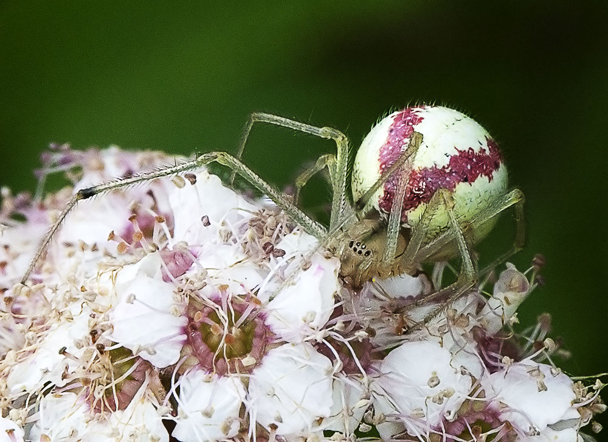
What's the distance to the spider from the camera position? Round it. approximately 3 cm
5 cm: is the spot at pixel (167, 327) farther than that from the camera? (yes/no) no
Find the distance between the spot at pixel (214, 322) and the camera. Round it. approximately 3 cm
